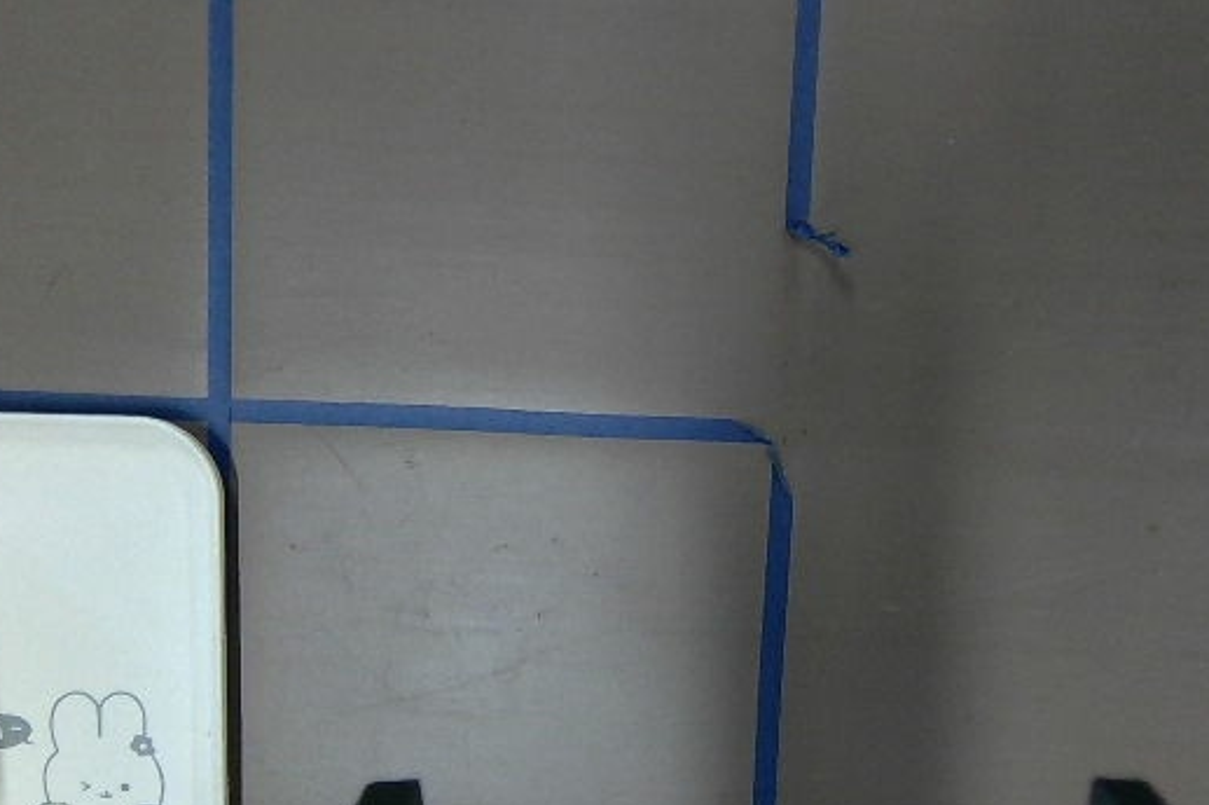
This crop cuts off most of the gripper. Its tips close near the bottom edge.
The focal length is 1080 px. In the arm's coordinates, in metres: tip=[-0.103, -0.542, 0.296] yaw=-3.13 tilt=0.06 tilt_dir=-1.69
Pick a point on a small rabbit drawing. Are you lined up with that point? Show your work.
Small rabbit drawing: pixel (101, 775)
Where the gripper would land: (711, 508)
Offset right in the picture ≈ -0.269 m
Offset up in the picture ≈ -0.115 m
Picture right, in the arm's axes = (cos(yaw), sin(yaw)) = (cos(-3.13), sin(-3.13)) = (-1.000, -0.012)
Picture up, in the arm's axes = (-sin(yaw), cos(yaw)) = (0.012, -1.000)
Move = offset right * picture right + offset up * picture up = -0.269 * (-1.000, -0.012) + (-0.115) * (0.012, -1.000) = (0.268, 0.118) m
New position = tip + move = (-0.103, -0.542) + (0.268, 0.118) = (0.165, -0.424) m
Distance to move = sqrt(0.268^2 + 0.118^2) = 0.293 m
Lined up (within 0.02 m)? 0.293 >= 0.02, so no
